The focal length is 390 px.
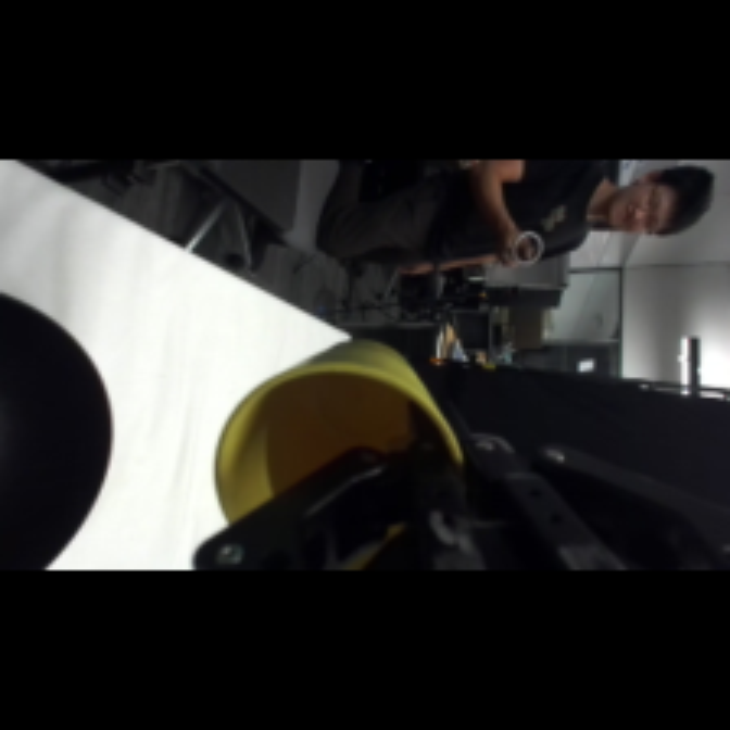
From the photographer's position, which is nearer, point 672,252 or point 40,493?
point 40,493

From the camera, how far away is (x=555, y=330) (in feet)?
11.113

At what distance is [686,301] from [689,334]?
0.263 metres

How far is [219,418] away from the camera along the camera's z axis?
1.419 feet

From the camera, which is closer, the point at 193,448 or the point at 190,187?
the point at 193,448

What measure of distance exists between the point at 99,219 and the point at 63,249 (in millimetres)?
39

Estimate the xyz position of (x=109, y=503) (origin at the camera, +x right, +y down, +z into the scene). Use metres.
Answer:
(-0.209, 0.109, 0.321)

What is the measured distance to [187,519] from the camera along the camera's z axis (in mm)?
394

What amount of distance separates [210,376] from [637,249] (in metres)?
3.750

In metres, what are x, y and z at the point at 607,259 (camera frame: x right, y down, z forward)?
(1.968, -0.907, 3.213)

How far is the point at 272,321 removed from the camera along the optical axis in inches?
20.34

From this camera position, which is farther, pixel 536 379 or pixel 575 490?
pixel 536 379

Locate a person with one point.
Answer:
[562, 203]

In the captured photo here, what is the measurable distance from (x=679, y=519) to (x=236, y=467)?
0.127 meters

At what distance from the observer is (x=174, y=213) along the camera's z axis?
4.044ft

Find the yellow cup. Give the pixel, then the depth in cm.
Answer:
(334,428), 19.3 cm

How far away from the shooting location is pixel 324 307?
203.3 centimetres

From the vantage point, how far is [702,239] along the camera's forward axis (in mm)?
3005

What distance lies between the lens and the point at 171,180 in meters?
1.220
